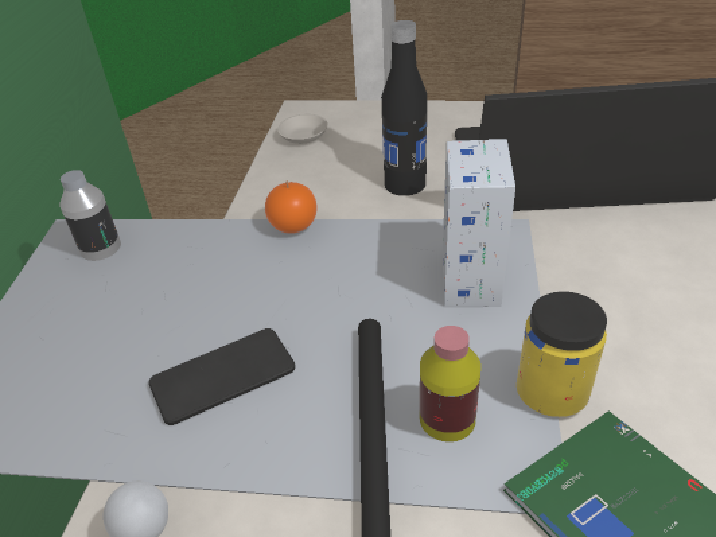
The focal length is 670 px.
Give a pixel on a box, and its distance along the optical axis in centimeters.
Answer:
(477, 221), 71.0 centimeters

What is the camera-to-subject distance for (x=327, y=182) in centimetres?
101.1

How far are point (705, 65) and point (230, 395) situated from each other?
6.104 feet

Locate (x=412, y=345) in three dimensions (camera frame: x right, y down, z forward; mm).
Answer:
(60, 85, 750)

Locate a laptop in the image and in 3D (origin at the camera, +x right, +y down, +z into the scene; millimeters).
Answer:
[629,139], at (314, -149, 819)

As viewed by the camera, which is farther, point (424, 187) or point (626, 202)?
point (424, 187)

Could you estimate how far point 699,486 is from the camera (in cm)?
59.3

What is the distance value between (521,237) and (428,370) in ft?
1.10

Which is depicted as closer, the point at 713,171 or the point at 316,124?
the point at 713,171

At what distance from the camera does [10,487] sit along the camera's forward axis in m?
1.04

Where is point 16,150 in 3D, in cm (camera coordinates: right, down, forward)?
(-53.1, -18.5, 102.0)

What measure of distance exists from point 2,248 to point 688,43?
185.9cm

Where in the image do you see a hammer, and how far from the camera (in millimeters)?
(376, 529), 559 millimeters

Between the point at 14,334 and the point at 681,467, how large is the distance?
0.74 metres

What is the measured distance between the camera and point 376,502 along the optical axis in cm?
57.8

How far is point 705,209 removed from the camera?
2.967 ft

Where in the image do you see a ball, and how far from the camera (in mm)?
(135, 514), 552 mm

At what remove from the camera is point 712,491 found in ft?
1.93

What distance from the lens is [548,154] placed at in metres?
0.84

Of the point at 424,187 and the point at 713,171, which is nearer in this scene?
the point at 713,171

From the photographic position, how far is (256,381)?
0.71 meters
